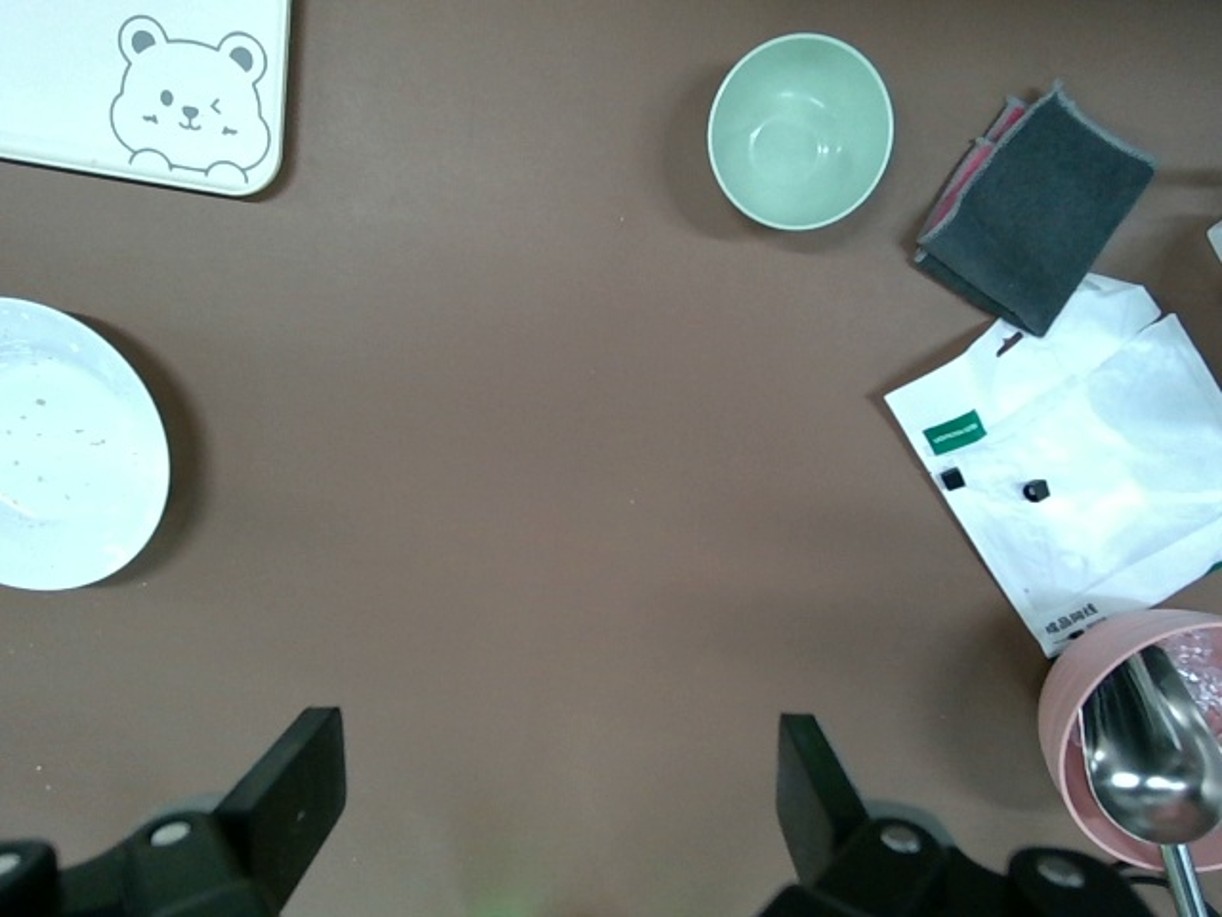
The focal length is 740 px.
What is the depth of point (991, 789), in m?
0.636
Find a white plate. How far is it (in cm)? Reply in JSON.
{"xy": [69, 470], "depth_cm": 58.5}
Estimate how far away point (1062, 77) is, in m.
0.519
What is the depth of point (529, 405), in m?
0.574
